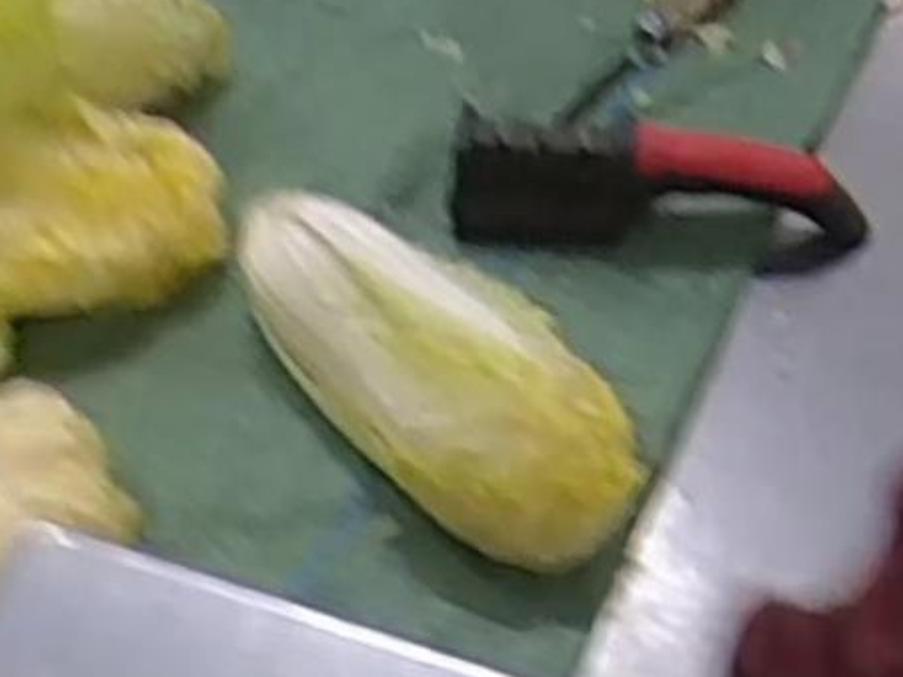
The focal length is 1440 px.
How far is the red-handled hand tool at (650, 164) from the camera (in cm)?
70.6
